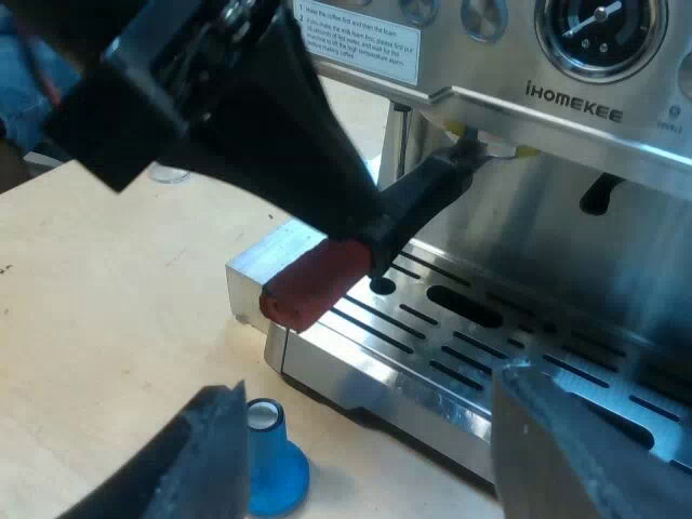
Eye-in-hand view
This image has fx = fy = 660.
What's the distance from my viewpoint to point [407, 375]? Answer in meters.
0.406 meters or so.
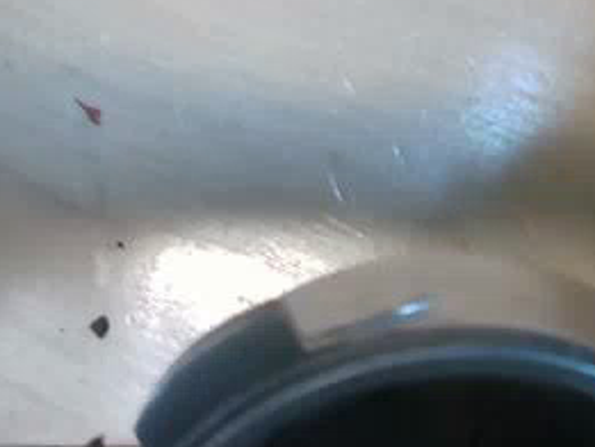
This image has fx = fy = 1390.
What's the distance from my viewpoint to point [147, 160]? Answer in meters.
0.253 meters or so.
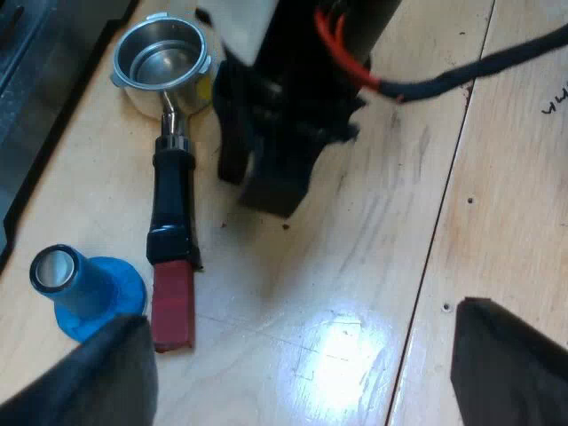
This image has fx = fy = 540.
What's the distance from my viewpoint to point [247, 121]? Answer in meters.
0.200 meters or so.
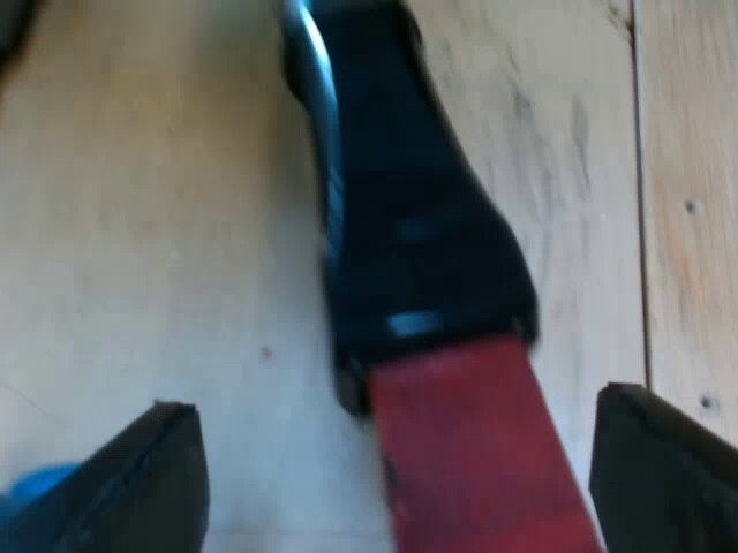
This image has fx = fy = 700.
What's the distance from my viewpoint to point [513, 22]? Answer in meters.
0.281 meters or so.
